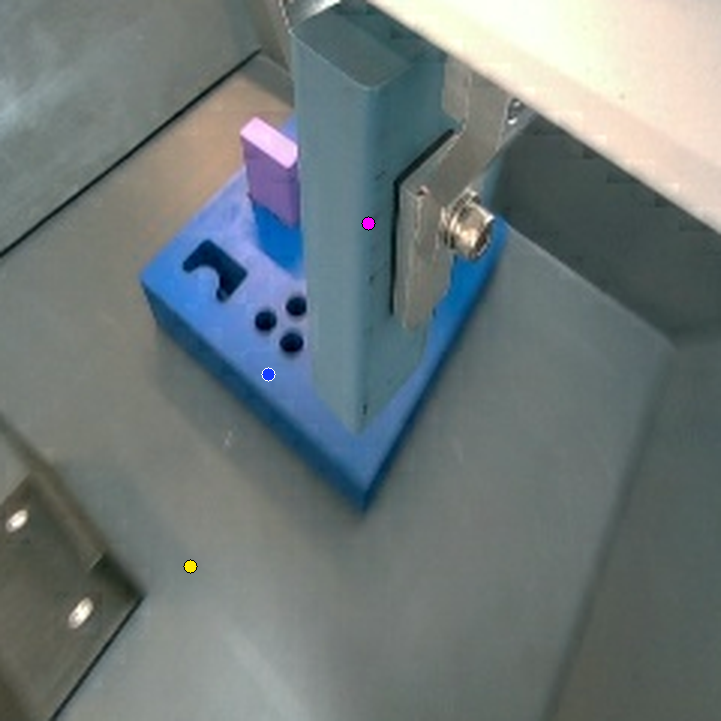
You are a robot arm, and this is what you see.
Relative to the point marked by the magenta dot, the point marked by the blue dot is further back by 22.9 cm.
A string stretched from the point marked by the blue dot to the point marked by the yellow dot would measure 11.8 cm.
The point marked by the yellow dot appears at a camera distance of 33.8 cm.
